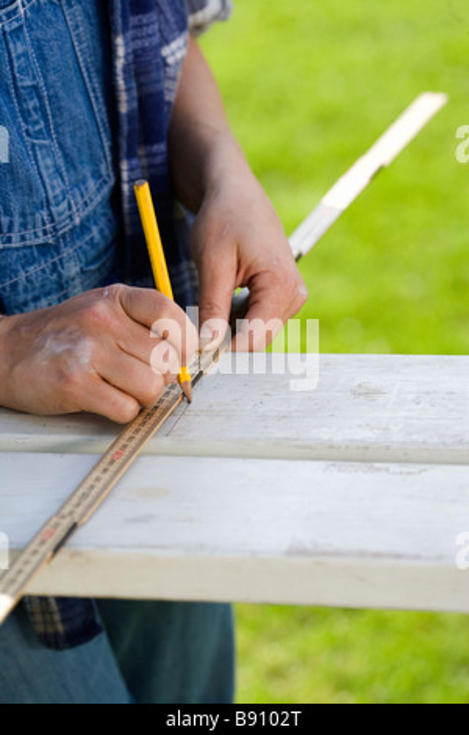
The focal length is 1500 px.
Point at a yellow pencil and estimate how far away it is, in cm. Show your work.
Position in the image: (158, 261)
Edges: (139, 180), (189, 402)
Size in the image = √((189 - 139)² + (402 - 180)²) = 228 px
Real size ≈ 15.0 cm
Distance from the camera = focal length × real size / size in the image = 1500 × 15.0 / 228 = 98.7 cm
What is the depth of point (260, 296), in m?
1.097
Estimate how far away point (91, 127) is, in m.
1.117
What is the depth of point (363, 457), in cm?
91.0
